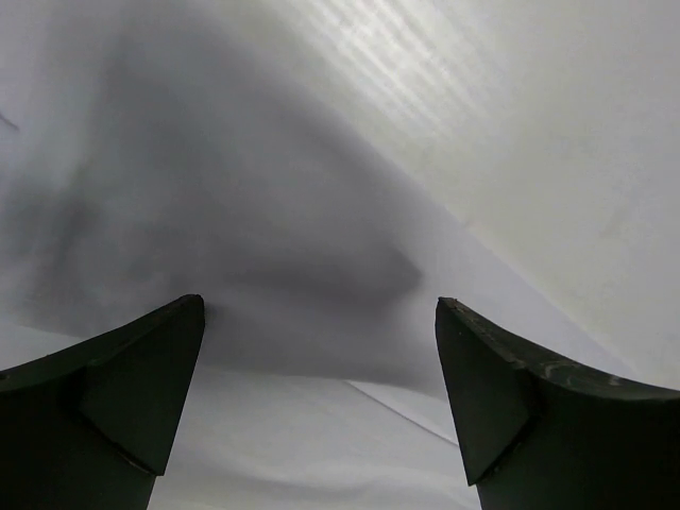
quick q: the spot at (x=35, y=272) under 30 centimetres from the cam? yep
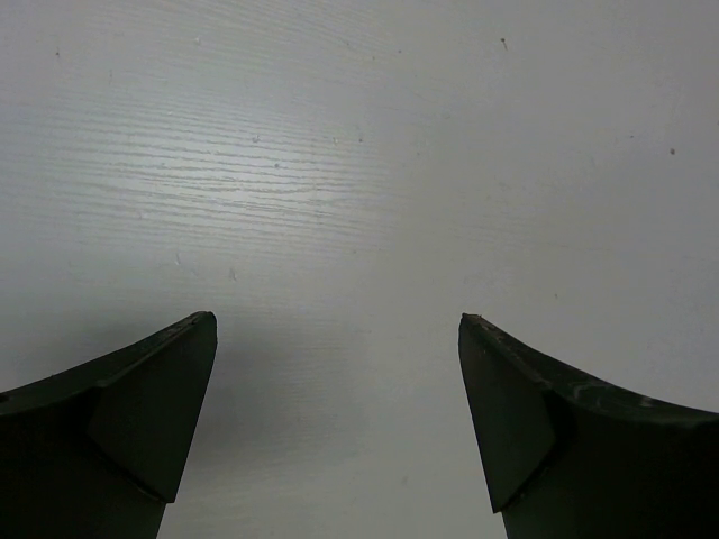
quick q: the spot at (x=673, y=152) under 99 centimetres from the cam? yep
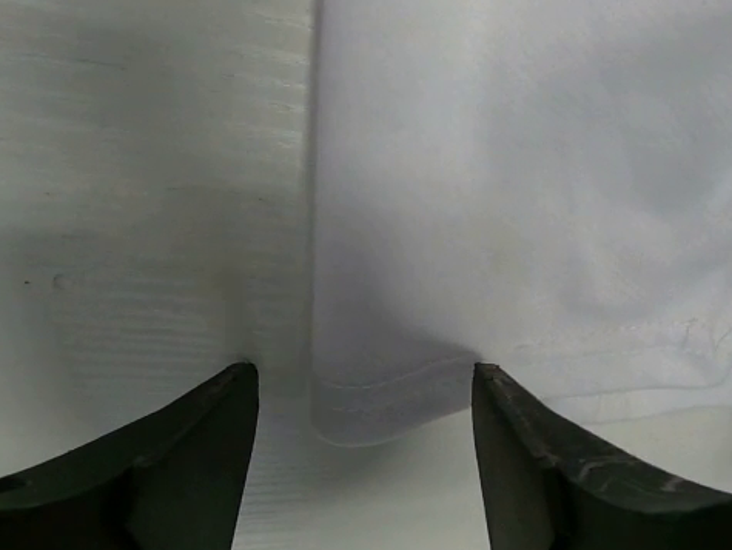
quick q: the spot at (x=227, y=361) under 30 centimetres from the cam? yep
